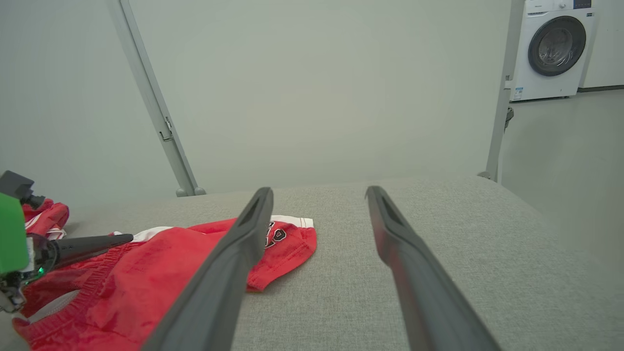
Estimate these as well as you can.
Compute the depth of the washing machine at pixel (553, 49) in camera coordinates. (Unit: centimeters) Roughly 201.7 centimeters from the viewpoint.
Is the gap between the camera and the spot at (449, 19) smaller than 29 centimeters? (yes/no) No.
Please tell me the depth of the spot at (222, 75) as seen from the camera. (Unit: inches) Approximately 25.1 inches.
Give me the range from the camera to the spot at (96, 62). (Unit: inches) Close to 26.0 inches.
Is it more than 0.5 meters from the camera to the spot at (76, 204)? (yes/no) Yes.
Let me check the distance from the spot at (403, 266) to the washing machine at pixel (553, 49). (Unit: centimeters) Looks like 306.6 centimeters.
